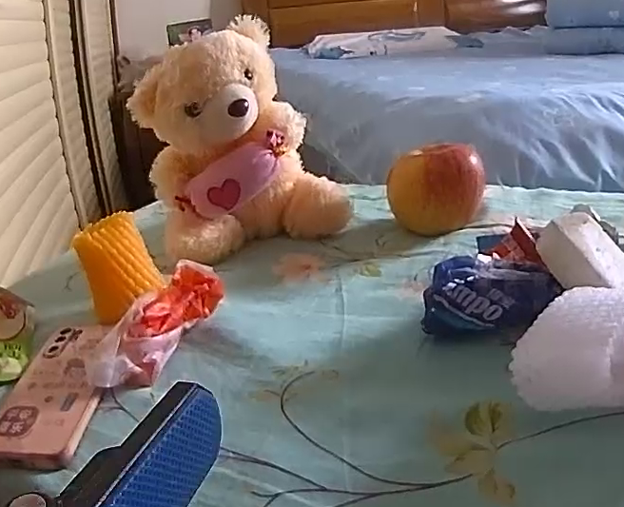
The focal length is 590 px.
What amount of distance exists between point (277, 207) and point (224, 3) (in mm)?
2189

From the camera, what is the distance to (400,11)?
2.553m

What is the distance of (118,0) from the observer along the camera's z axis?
2.340 meters

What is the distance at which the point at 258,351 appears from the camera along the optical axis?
1.261 feet

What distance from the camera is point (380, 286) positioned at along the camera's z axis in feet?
1.492

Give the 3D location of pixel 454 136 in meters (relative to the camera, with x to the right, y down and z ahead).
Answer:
(0.183, -0.153, 0.742)

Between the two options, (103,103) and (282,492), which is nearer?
(282,492)

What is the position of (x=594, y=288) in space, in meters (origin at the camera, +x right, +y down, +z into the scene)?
(0.155, 0.021, 0.300)

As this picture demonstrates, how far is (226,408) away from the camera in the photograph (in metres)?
0.336

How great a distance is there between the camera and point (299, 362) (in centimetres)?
36.7

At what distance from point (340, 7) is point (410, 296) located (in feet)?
7.689

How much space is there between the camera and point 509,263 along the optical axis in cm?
36.0

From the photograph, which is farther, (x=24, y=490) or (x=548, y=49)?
(x=548, y=49)

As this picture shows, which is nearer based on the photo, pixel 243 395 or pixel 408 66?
pixel 243 395

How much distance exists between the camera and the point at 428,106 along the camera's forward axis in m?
0.829

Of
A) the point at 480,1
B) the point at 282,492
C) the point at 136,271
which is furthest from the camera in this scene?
the point at 480,1

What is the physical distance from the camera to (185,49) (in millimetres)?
502

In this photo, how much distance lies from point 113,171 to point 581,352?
204.9cm

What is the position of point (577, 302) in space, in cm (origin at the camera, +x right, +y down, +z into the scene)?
(13.9, 2.8, 28.8)

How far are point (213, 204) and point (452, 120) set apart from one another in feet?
1.271

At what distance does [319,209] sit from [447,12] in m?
2.409

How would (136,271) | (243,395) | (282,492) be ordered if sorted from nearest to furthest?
1. (282,492)
2. (243,395)
3. (136,271)

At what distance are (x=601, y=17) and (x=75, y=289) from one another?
1823 millimetres
